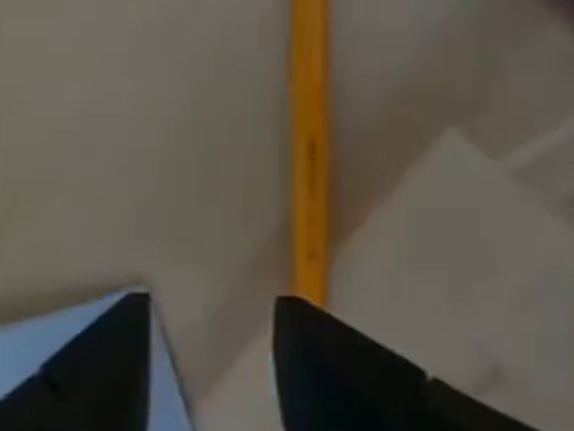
At what distance from the camera does point (283, 285) appear? Give it in millimetres. Number only.

159

Please tell me the depth of point (4, 408) as seen from the camera. Give it in millimetres. Number only.

62

How much distance separates the camera from point (42, 277)? Give it in millimetres. Number only.

150

If you stretched a string from point (283, 285) straight to point (4, 408), how long would it be? Give it in millimetres. Number only.

101

How far is point (75, 132) from me, looking through this camera? Give it in millimetres. Number only.

144

Estimate the camera's range to point (140, 234). Give it in millimetres. Number only.

151

Need depth of point (57, 75) from the camera. Give it in millimetres. Number only.

140

